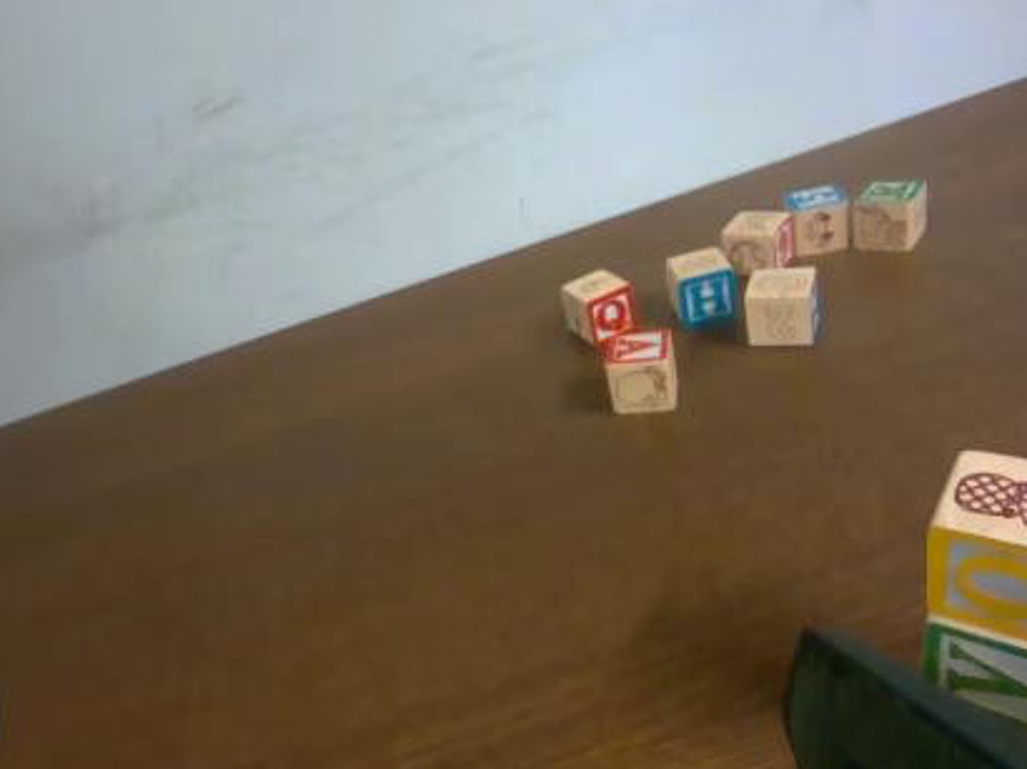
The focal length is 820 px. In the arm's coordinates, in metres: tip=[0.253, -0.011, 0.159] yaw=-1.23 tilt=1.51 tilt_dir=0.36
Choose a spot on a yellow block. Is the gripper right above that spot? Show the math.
Yellow block: pixel (1013, 564)
Spot straight below the gripper: below the image
Offset right in the image ≈ 0.121 m
Offset up in the image ≈ 0.073 m
Image right, in the arm's axes = (cos(yaw), sin(yaw)) = (cos(-1.23), sin(-1.23)) = (0.334, -0.942)
Image up, in the arm's axes = (-sin(yaw), cos(yaw)) = (0.942, 0.334)
Move = offset right × image right + offset up × image up = 0.121 × (0.334, -0.942) + 0.073 × (0.942, 0.334) = (0.109, -0.090) m
Target = tip + move = (0.253, -0.011) + (0.109, -0.090) = (0.362, -0.101) m
Length of the move = √(0.109² + (-0.090)²) = 0.141 m
Lined up (within 0.02 m)? 0.141 ≥ 0.02, so no
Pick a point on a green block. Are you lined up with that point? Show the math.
Green block: pixel (995, 677)
Spot straight below the gripper: below the image
Offset right in the image ≈ 0.119 m
Offset up in the image ≈ 0.072 m
Image right, in the arm's axes = (cos(yaw), sin(yaw)) = (cos(-1.23), sin(-1.23)) = (0.334, -0.942)
Image up, in the arm's axes = (-sin(yaw), cos(yaw)) = (0.942, 0.334)
Move = offset right × image right + offset up × image up = 0.119 × (0.334, -0.942) + 0.072 × (0.942, 0.334) = (0.108, -0.088) m
Target = tip + move = (0.253, -0.011) + (0.108, -0.088) = (0.361, -0.099) m
Length of the move = √(0.108² + (-0.088)²) = 0.139 m
Lined up (within 0.02 m)? 0.139 ≥ 0.02, so no
